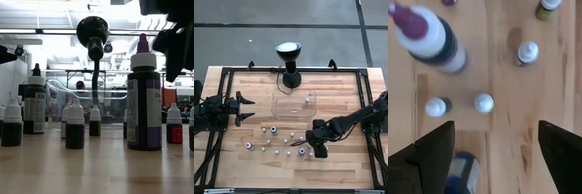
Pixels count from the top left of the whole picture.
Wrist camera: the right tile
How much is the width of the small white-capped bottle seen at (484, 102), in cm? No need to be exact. approximately 2 centimeters
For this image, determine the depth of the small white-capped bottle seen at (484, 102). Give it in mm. approximately 161 millimeters
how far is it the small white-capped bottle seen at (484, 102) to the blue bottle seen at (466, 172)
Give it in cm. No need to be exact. approximately 6 centimeters
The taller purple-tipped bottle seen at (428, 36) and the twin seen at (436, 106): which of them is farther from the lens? the twin
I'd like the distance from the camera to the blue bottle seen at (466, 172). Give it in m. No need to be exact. approximately 0.15 meters
